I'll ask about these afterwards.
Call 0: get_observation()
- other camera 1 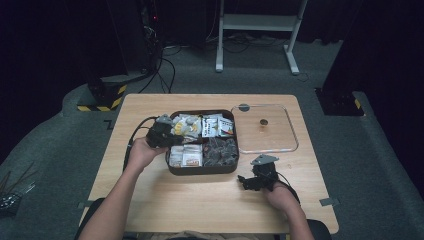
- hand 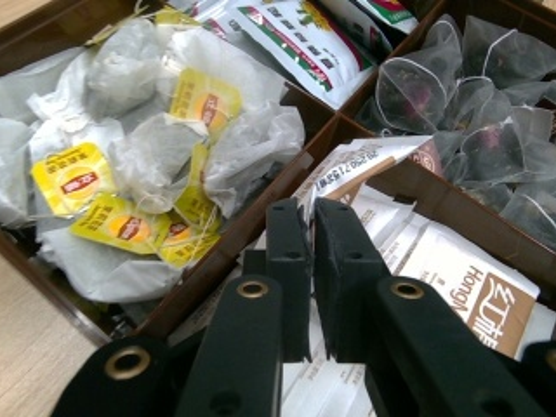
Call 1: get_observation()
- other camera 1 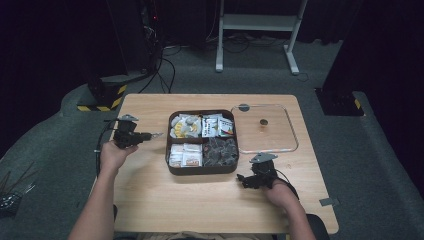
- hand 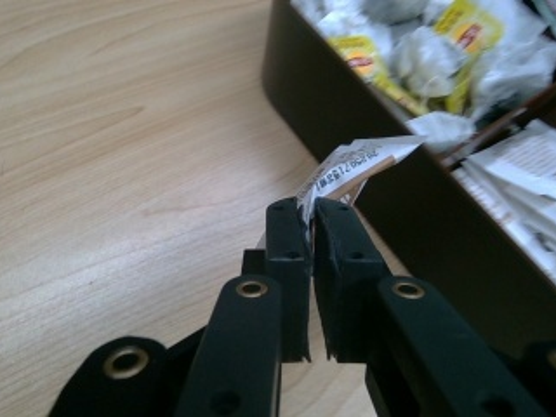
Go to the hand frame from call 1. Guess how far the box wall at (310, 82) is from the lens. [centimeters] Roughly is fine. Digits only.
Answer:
17
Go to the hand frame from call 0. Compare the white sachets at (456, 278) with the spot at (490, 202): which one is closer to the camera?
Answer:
white sachets at (456, 278)
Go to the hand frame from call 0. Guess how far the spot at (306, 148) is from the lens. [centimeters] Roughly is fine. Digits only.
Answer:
16
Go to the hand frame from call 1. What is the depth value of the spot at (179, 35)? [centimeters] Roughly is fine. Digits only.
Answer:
22
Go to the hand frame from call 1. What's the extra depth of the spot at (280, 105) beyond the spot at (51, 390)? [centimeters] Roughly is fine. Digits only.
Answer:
7
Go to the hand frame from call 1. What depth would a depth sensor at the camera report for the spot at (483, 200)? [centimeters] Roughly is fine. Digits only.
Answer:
19
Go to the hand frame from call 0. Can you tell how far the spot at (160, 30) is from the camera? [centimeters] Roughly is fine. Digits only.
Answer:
17
